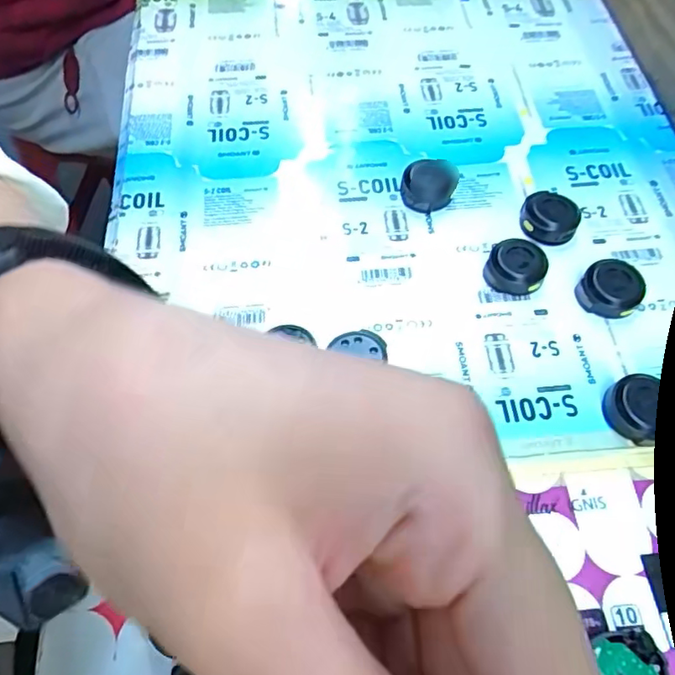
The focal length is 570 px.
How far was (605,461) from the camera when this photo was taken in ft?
0.820

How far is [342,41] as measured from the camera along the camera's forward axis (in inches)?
15.57

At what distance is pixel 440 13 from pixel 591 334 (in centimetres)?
27.2

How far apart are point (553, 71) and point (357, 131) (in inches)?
5.76

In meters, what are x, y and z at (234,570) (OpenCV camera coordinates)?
(-0.013, 0.030, 0.073)

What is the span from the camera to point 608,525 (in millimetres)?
238

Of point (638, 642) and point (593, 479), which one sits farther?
point (593, 479)

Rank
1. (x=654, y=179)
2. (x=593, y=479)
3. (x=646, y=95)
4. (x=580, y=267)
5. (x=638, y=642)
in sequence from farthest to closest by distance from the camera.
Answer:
(x=646, y=95)
(x=654, y=179)
(x=580, y=267)
(x=593, y=479)
(x=638, y=642)

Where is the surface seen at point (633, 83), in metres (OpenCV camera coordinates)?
(0.195, -0.167, 0.372)

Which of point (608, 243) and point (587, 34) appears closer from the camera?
point (608, 243)

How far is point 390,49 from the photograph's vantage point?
38.9 cm

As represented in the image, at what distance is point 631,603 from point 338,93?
32.3cm

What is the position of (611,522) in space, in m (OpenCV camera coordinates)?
(0.116, 0.078, 0.239)

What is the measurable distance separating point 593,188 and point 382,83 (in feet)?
0.495

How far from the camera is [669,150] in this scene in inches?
13.54

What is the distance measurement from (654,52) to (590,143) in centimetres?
8.7

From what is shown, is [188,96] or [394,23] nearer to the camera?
[188,96]

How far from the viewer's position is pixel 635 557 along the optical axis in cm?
23.1

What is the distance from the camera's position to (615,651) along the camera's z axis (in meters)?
0.207

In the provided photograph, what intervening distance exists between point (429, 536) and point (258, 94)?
1.150 ft

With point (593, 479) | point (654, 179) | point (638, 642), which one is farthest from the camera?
point (654, 179)

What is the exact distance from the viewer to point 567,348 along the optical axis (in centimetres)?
27.8

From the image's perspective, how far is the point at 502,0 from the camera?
1.375 feet
